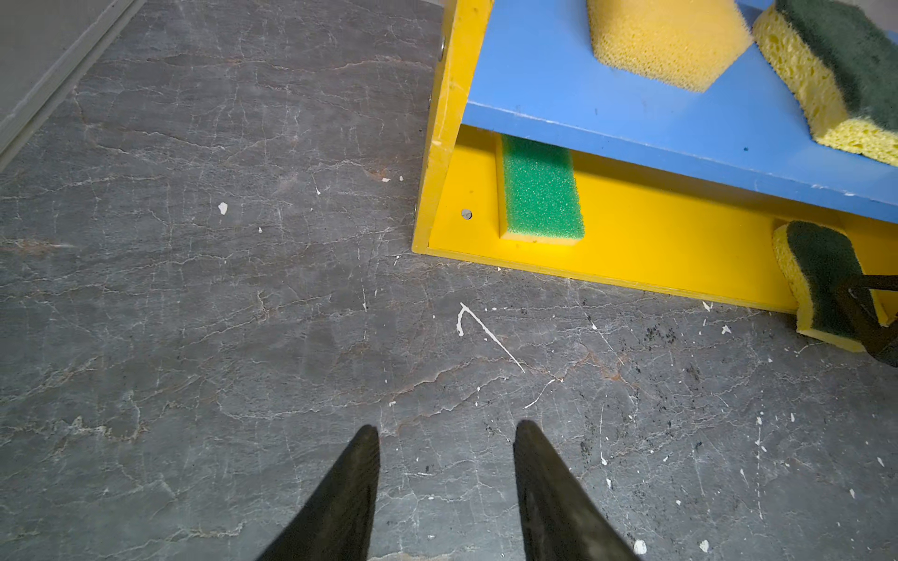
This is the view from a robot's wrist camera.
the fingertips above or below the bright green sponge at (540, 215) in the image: below
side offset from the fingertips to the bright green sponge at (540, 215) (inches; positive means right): +3.1
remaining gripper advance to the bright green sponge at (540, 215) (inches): 7.5
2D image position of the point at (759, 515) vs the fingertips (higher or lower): lower
